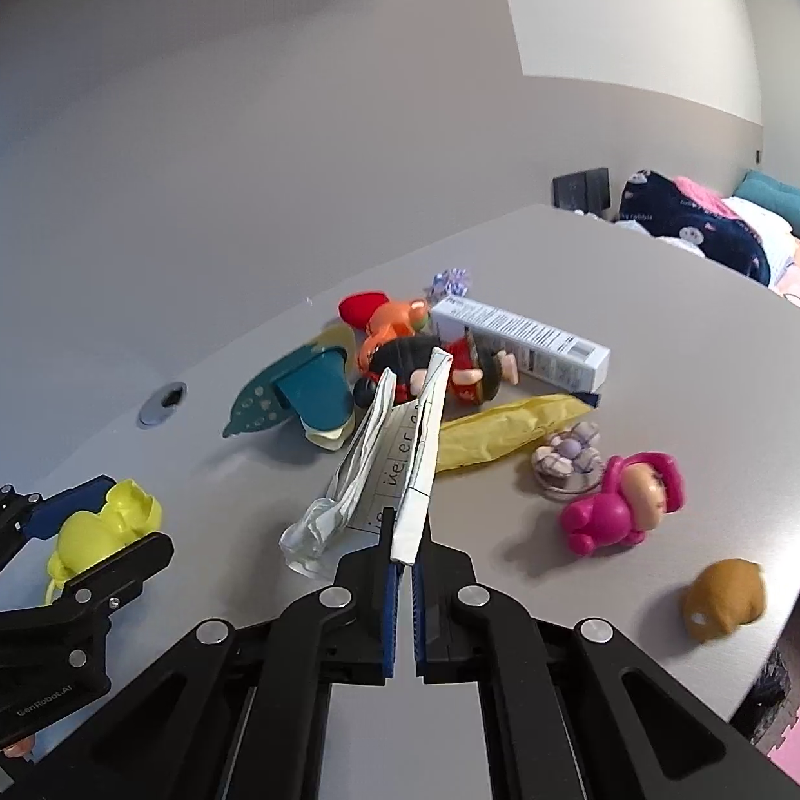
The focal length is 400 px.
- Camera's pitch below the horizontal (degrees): 42
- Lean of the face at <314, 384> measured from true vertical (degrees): 57
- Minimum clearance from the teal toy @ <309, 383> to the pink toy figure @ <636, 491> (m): 0.130
